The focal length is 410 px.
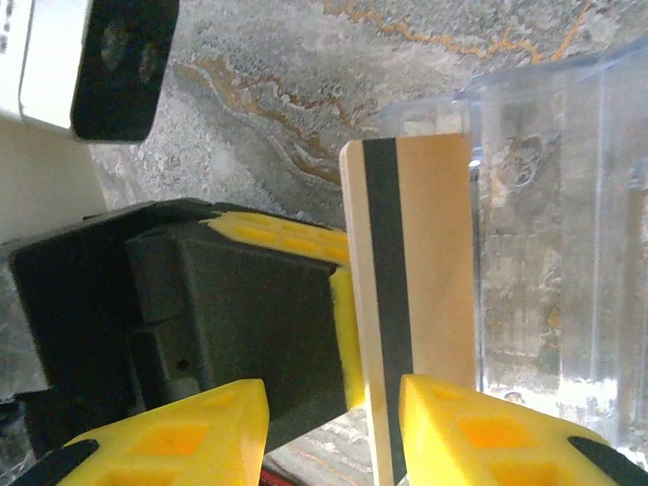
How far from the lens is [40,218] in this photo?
0.320 feet

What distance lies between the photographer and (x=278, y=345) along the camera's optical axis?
9.1 cm

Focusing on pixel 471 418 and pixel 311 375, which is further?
pixel 311 375

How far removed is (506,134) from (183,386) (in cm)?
11.0

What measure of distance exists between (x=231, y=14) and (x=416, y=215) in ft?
0.355

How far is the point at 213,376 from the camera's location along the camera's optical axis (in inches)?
3.61

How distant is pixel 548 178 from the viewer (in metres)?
0.112

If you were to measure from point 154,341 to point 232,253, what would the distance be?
30 millimetres

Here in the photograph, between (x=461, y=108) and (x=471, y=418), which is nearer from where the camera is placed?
(x=471, y=418)

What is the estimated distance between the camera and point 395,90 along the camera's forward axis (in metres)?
0.125

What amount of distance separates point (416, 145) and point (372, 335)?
4.2cm

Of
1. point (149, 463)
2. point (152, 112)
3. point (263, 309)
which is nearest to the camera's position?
point (149, 463)

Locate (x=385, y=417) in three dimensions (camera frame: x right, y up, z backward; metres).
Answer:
(0.014, -0.041, -0.093)

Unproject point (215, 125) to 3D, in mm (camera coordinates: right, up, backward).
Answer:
(-43, 47, -160)

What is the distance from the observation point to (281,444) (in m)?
0.096

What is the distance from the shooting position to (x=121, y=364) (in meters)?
0.093

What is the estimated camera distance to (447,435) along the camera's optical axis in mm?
64

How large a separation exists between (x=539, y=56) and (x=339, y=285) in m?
0.082

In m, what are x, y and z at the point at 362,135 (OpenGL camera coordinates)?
(0.013, 0.035, -0.134)

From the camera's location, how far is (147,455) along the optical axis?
0.202 ft

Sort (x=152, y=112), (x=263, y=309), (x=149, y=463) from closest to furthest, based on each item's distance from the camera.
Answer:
(x=149, y=463) < (x=263, y=309) < (x=152, y=112)

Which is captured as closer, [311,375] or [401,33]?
[311,375]

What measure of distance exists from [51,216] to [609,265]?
0.486 ft
